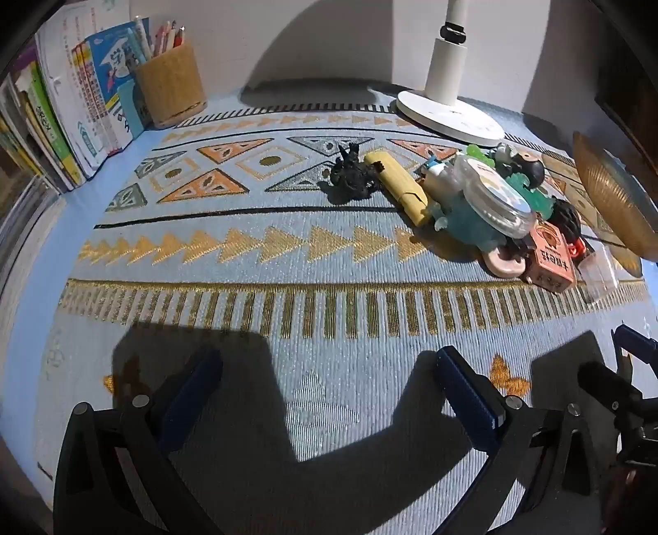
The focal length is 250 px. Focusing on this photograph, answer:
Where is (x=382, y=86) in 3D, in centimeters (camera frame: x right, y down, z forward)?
(9.0, -30.3, 31.6)

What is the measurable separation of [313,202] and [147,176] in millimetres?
190

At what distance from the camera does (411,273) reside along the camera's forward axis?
0.14m

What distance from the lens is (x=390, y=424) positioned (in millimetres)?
95

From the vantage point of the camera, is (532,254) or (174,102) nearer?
(532,254)

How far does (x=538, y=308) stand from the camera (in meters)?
0.12

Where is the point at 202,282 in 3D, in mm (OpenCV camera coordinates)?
(-71, 5, 133)

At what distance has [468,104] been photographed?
0.28 meters

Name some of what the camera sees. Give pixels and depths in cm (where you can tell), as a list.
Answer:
- pink ring (504, 264)
- pencil holder (171, 87): 22.7 cm
- patterned blue cloth (255, 255): 14.4 cm
- teal toy (465, 224): 12.7 cm
- clear round case (494, 198)
- yellow block (401, 185): 16.2 cm

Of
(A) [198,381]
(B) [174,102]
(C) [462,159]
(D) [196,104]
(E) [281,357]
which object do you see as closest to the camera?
(A) [198,381]

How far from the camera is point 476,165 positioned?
5.00 inches

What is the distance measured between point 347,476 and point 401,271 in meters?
0.11

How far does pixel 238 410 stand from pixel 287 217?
11.7cm

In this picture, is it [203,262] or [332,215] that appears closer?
[203,262]

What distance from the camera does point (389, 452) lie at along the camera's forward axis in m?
0.09

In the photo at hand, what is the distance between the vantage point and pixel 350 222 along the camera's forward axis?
0.16 metres

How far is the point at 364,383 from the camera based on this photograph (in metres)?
0.10

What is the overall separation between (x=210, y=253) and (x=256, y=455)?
116 mm
